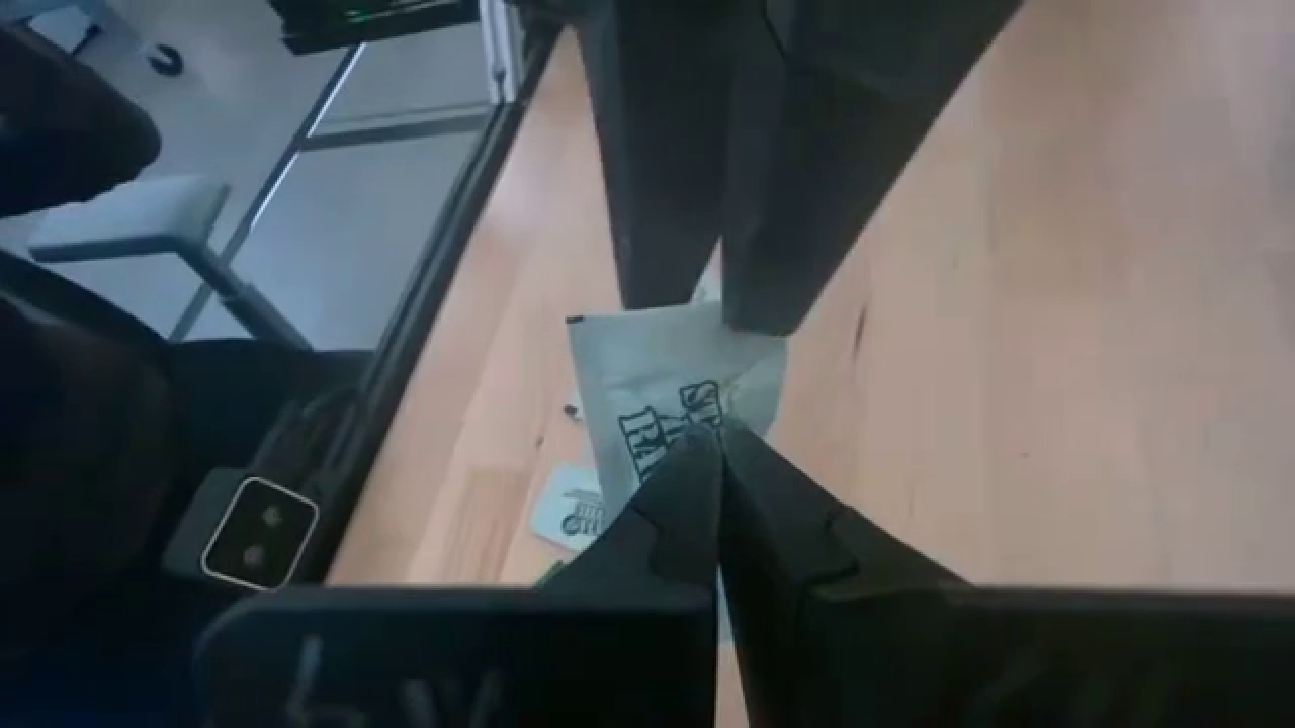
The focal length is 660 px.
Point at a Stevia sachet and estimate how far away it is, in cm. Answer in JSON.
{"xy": [658, 375], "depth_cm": 10.9}
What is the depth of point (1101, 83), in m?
0.31
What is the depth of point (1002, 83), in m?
0.33
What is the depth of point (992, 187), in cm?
30.1
